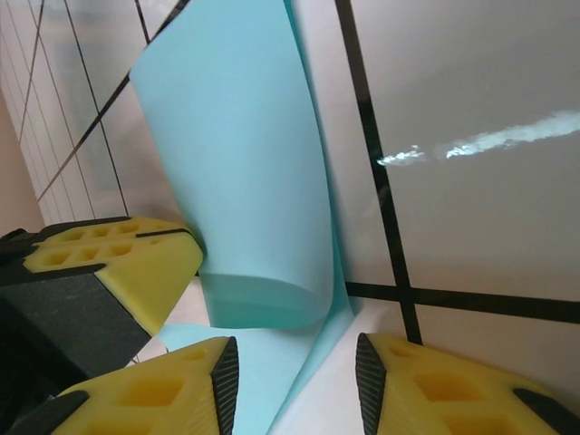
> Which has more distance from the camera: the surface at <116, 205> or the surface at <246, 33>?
surface at <116, 205>
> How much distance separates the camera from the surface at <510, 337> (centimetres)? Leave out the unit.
6.8
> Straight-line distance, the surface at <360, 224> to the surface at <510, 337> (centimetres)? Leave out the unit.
3.9
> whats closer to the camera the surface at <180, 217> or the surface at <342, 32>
surface at <342, 32>
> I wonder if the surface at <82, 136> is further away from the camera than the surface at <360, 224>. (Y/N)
Y
